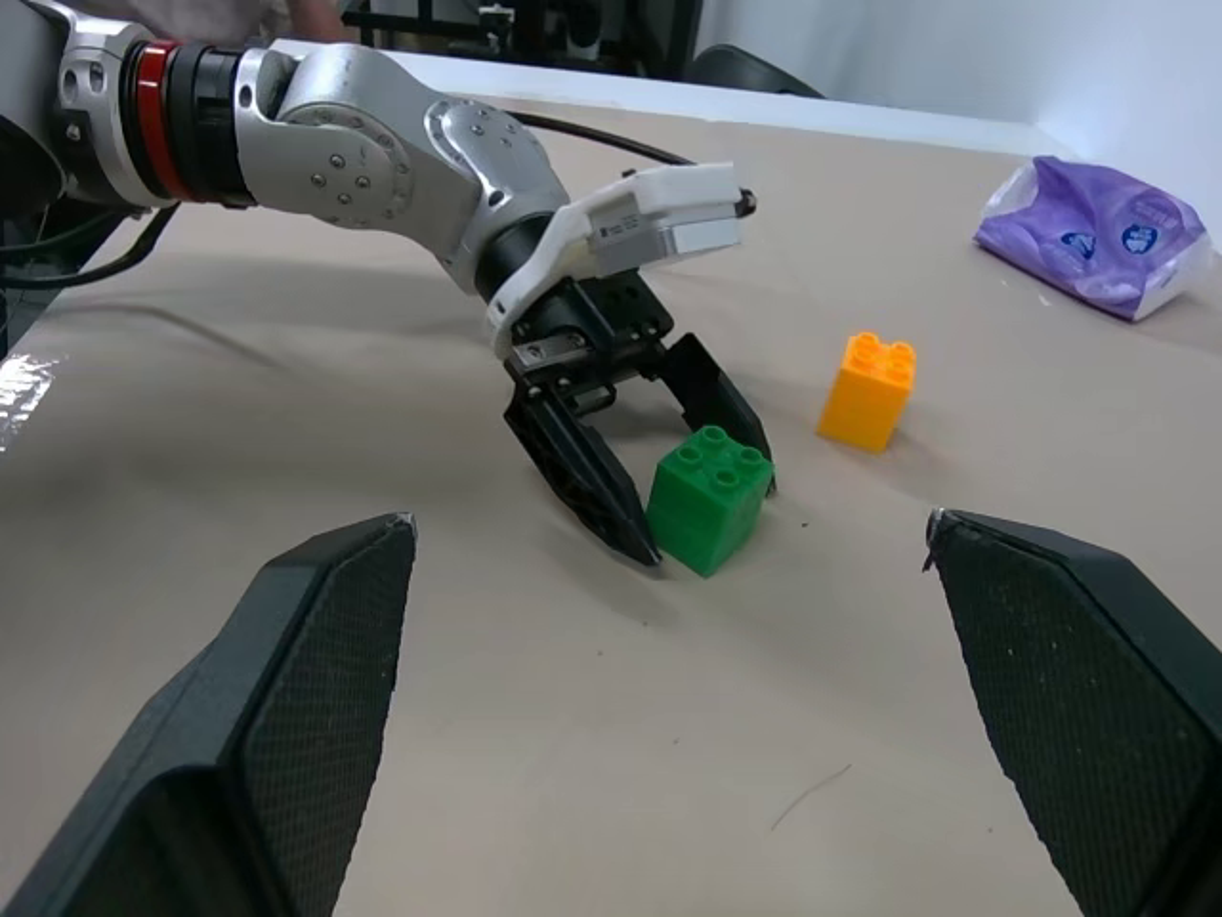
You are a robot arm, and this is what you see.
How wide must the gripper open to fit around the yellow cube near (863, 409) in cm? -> ~2.9 centimeters.
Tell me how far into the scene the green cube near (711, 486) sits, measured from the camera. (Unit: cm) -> ~25.0 centimeters.
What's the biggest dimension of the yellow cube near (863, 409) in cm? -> ~4.5 centimeters.
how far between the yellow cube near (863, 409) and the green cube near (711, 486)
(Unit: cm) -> ~10.8 centimeters.
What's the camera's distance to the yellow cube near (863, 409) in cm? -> ~32.2 centimeters.
